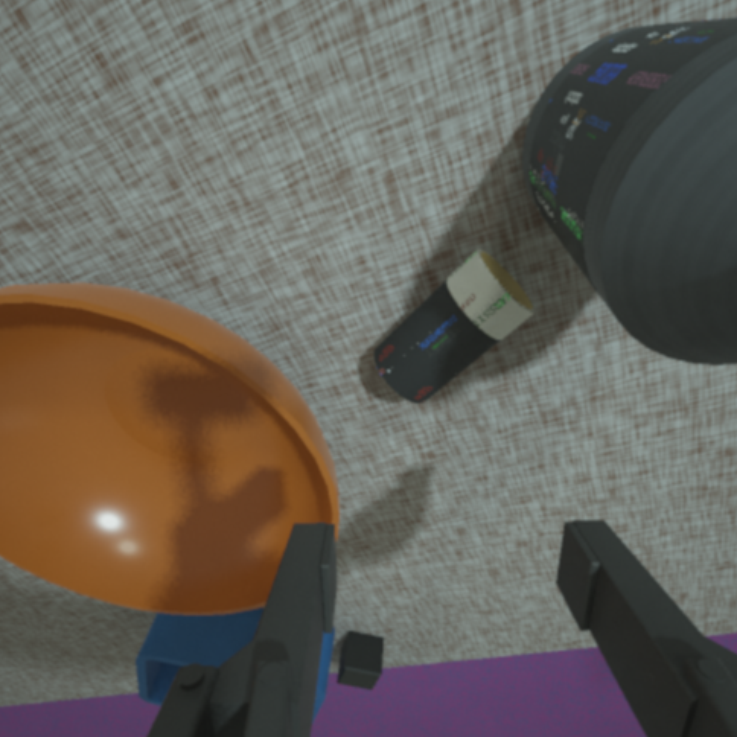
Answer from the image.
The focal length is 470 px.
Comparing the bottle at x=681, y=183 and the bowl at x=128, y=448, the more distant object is the bowl.
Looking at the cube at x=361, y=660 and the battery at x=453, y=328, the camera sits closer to the battery.
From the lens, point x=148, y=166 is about 18.9 cm away.
